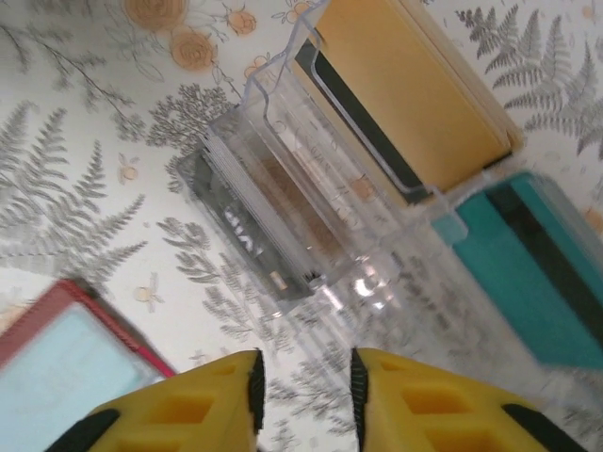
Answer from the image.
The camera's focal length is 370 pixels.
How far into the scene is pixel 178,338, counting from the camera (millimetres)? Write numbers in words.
two hundred thirteen millimetres
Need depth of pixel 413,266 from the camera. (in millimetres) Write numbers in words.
two hundred forty millimetres
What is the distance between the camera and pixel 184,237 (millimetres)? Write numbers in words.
two hundred twenty-two millimetres
